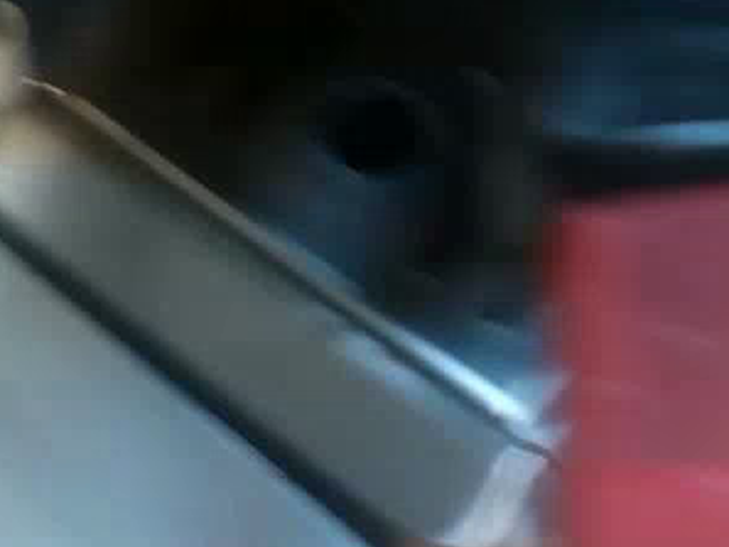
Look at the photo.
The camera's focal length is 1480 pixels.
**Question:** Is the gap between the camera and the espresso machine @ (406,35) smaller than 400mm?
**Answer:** Yes

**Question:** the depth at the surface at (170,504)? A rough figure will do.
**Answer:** About 25cm from the camera.

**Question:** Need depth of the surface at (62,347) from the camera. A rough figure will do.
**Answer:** The depth is 26cm.

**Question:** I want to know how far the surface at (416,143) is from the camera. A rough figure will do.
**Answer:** Its depth is about 27cm.

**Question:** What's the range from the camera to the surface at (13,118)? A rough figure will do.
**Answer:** The surface at (13,118) sits about 28cm away.

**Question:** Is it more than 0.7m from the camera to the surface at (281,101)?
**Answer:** No

